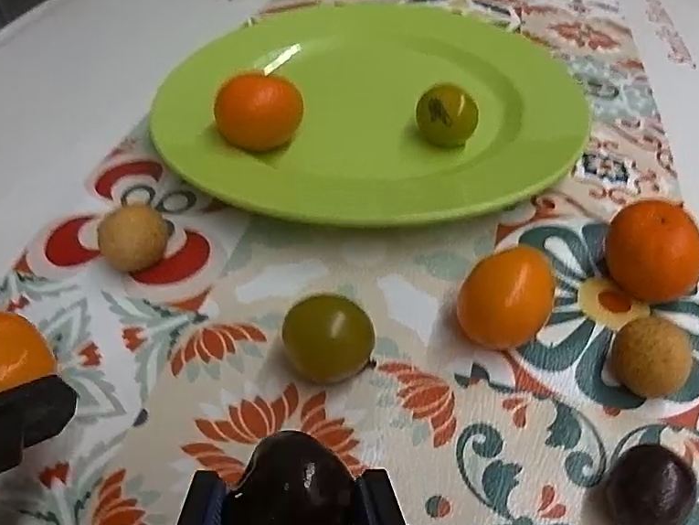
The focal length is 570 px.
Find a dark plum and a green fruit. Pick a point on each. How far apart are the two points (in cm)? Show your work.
Dark plum: at (293, 499), depth ≈ 11.0 cm
Green fruit: at (328, 337), depth ≈ 16.6 cm
Gap in the image plane ≈ 3.4 cm
Depth gap = 16.6 - 11.0 = 5.6 cm
Straight-line distance = sqrt(gap in the image plane^2 + depth gap^2) = sqrt(3.4^2 + 5.6^2) = 6.6 cm
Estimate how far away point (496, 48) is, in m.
0.281
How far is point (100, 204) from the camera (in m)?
0.255
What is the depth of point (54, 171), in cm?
28.0
